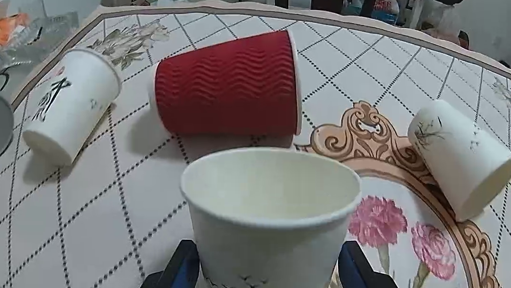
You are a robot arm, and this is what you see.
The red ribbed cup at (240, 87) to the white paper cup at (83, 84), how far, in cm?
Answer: 13.6 cm
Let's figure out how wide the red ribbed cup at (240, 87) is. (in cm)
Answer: 6.8 cm
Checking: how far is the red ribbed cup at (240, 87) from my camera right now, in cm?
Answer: 19.1 cm
